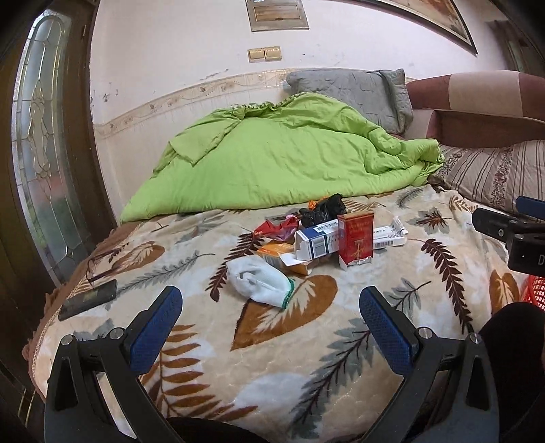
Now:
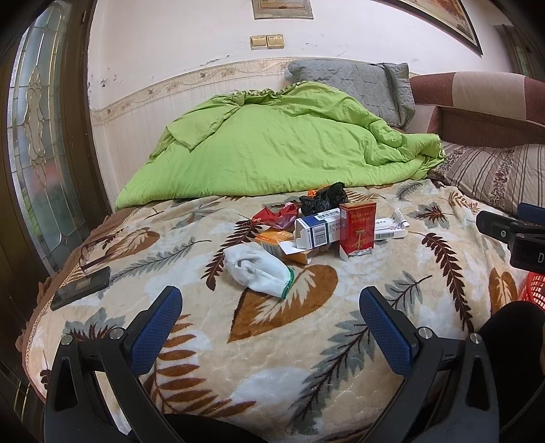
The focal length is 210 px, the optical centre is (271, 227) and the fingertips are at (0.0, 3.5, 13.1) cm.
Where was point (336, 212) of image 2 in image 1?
[334, 223]
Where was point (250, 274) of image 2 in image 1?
[252, 286]
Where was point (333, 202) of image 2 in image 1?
[332, 214]
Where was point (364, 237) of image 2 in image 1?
[363, 246]
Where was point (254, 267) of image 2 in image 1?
[256, 278]
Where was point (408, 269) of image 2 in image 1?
[407, 275]
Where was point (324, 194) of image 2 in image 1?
[323, 205]
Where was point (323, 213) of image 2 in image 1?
[322, 225]
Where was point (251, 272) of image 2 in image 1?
[252, 283]
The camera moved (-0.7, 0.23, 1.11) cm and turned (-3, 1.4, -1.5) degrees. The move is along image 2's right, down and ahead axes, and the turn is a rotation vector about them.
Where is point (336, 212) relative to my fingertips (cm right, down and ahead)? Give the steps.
Same point in image 1: (334, 223)
Lens distortion: small
With the camera's turn undone = (334, 223) rotated by (3, -1.4, 1.5) degrees = (329, 214)
Disparity in x = 329 - 336 = -7 px, too small to triangulate
Depth by eye ≈ 32.1 cm
Right of the camera ≈ 10.2 cm
Down from the camera ≈ -2.4 cm
Offset = (right, down, depth) - fingertips = (10.2, -2.4, 32.1) - (0.0, 3.5, 13.1) = (10.2, -5.9, 19.0) cm
Would closing now pinch that exact spot? no
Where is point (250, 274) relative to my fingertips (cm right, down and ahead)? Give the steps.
Same point in image 1: (252, 286)
Lens distortion: small
With the camera's turn undone = (252, 286) rotated by (3, -1.4, 1.5) degrees = (246, 274)
Disparity in x = 246 - 250 = -4 px, too small to triangulate
Depth by eye ≈ 25.6 cm
Right of the camera ≈ -2.6 cm
Down from the camera ≈ 5.9 cm
Offset = (right, down, depth) - fingertips = (-2.6, 5.9, 25.6) - (0.0, 3.5, 13.1) = (-2.6, 2.4, 12.5) cm
Would closing now pinch that exact spot? no
